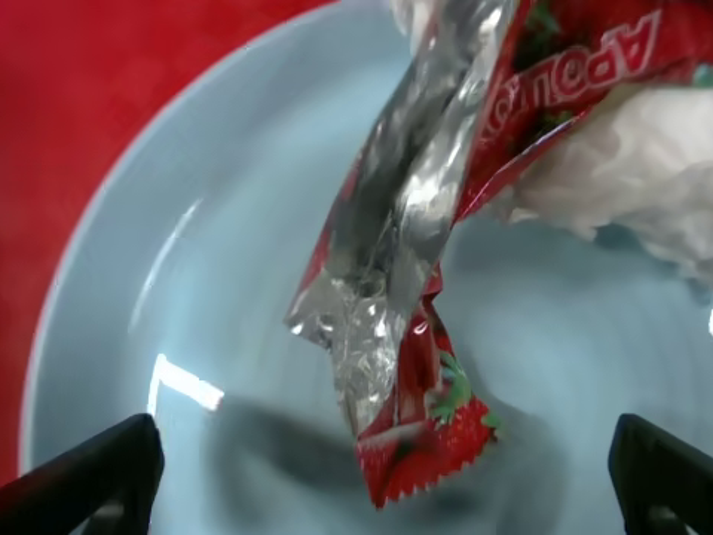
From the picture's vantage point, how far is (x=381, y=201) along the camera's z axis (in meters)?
0.083

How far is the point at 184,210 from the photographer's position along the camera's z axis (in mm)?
119

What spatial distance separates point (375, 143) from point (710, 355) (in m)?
0.094

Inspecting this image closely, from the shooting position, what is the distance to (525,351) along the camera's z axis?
0.112 metres

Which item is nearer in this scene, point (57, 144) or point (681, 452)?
point (681, 452)

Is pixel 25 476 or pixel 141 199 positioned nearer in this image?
pixel 25 476

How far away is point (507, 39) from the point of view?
0.247 feet

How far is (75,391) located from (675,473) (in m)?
0.117

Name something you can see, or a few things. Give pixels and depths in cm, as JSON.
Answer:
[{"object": "plate", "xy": [196, 297], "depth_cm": 12.0}, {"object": "red-silver wrapper", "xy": [419, 223], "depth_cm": 7.7}]

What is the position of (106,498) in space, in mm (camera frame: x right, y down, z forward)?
(-40, 38, 80)

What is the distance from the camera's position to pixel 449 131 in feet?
0.250

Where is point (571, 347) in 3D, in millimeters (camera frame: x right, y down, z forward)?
(51, 19, 111)

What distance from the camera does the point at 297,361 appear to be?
117 millimetres

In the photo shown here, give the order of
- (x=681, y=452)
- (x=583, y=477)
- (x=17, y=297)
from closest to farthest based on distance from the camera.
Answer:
(x=681, y=452) < (x=583, y=477) < (x=17, y=297)

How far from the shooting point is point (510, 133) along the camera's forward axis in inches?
3.40

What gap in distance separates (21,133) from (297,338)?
0.328 feet

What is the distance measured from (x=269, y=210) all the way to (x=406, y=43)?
0.052 metres

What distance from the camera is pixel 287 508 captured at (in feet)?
0.368
